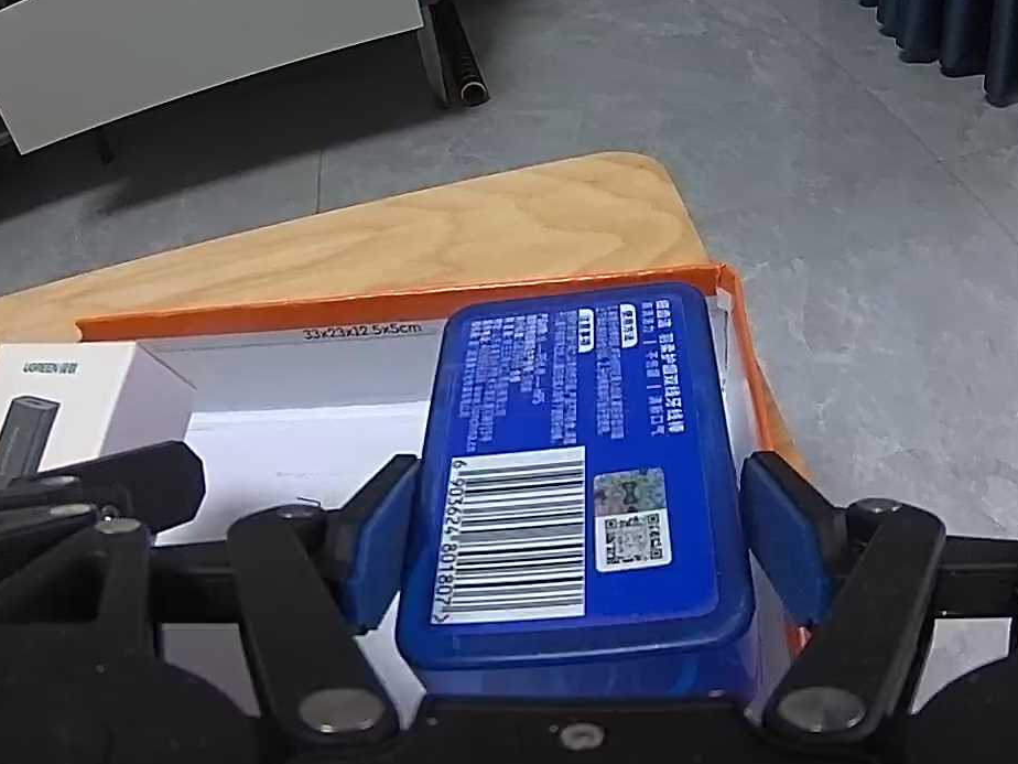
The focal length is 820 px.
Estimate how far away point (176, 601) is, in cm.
8.4
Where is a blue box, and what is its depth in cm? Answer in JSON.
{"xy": [578, 553], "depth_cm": 11.2}
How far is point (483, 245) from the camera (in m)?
0.336
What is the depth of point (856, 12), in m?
1.300
